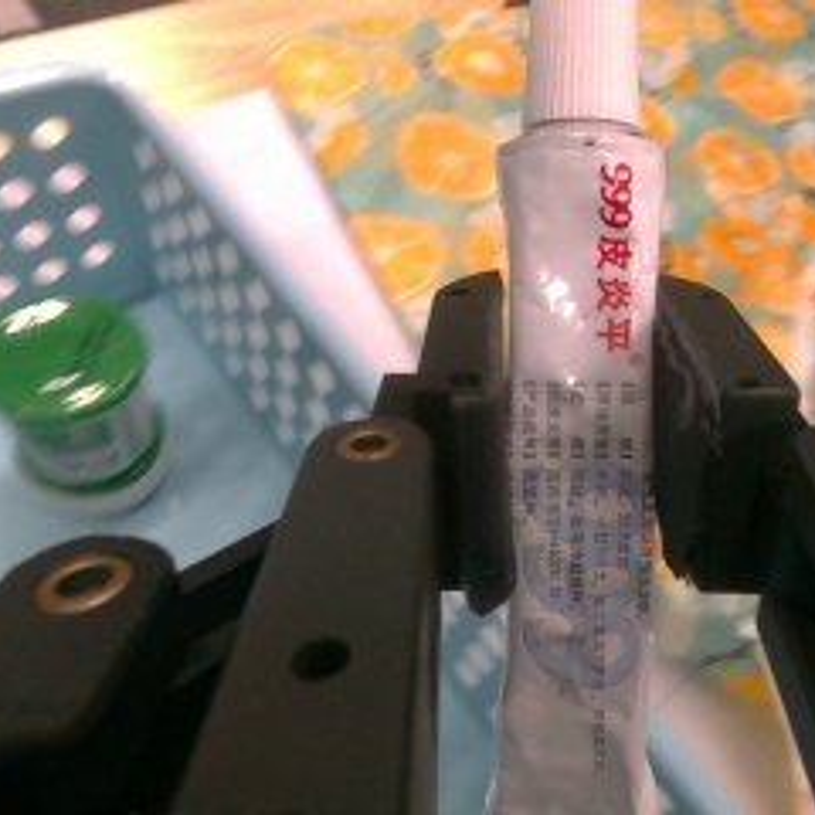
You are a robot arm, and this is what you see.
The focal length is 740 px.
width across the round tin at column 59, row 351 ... 3 centimeters
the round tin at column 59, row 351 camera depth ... 18 centimeters
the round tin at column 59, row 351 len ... 6 centimeters
